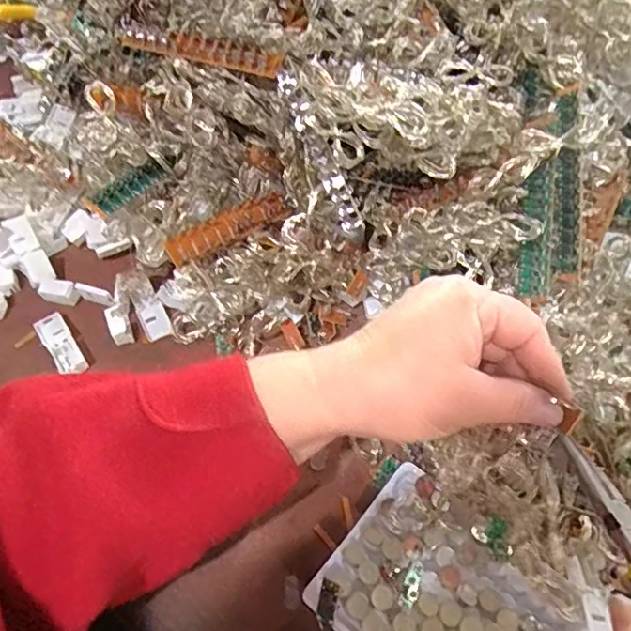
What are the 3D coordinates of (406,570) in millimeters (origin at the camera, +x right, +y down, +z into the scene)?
(47, 133, 288)

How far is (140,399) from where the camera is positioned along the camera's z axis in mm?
254

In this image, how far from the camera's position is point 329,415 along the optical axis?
0.24 meters

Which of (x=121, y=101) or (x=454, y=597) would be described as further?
(x=121, y=101)

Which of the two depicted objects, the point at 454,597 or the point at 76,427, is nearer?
the point at 76,427

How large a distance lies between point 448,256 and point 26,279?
320 millimetres

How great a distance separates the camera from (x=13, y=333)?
1.337 feet

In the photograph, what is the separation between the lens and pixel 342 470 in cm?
35.0

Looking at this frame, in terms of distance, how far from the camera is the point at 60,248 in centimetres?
44.7

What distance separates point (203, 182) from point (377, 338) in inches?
9.63

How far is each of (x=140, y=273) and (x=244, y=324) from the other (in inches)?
3.56

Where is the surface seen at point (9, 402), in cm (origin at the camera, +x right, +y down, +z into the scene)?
(-15.1, 4.3, 27.2)

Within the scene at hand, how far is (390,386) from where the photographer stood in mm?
238

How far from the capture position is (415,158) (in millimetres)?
370

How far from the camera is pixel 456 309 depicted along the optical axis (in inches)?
9.41

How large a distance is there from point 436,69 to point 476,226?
13.2cm

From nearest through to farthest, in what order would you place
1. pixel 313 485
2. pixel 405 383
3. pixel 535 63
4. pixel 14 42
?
pixel 405 383 → pixel 313 485 → pixel 535 63 → pixel 14 42

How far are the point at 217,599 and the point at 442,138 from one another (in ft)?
1.02

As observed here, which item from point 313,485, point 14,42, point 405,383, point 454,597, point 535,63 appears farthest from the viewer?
point 14,42

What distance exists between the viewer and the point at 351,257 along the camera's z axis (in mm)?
438

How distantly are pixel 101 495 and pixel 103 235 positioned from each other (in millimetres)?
247

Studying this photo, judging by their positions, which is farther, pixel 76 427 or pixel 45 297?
pixel 45 297

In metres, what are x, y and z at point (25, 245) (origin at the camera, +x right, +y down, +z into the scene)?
(-0.220, -0.053, 0.419)
